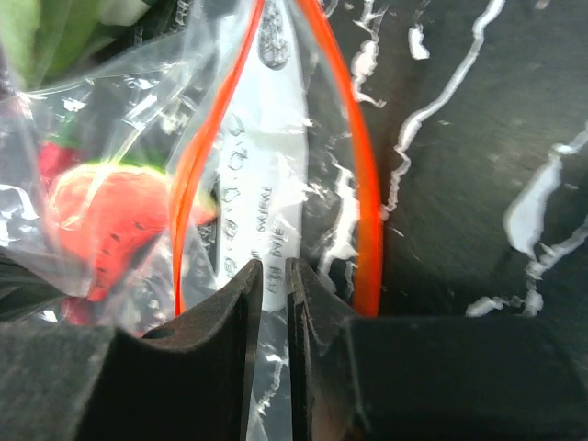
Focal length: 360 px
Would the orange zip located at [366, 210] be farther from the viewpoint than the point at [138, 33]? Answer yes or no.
no
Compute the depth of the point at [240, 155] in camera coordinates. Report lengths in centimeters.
Looks like 17.1 centimeters.
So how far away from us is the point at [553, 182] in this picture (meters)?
It's 0.098 meters away.
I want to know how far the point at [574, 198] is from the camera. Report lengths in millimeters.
It's about 96 millimeters away.
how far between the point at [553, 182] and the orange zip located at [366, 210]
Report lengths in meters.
0.057 meters
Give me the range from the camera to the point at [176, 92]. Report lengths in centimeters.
Approximately 19.7 centimeters.
